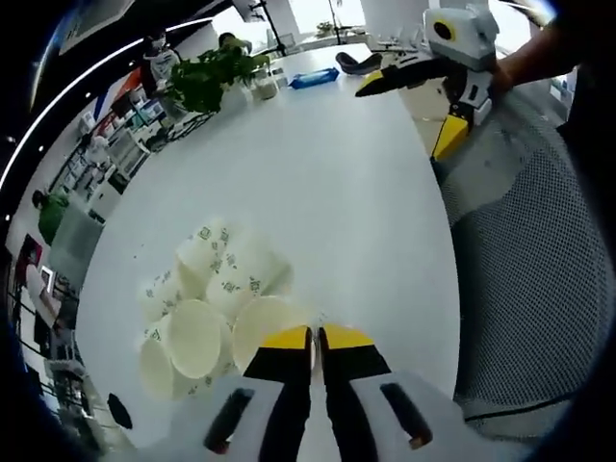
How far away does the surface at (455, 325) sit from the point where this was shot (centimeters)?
Somewhere near 15.5 cm.
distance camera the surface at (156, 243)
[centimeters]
I'd estimate 34.8 cm.
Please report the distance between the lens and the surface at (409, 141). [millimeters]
About 308 mm from the camera.
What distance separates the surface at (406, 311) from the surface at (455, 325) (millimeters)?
roughly 60 mm
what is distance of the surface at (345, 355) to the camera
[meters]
Estimated at 0.070 m.
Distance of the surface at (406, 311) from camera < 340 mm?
yes
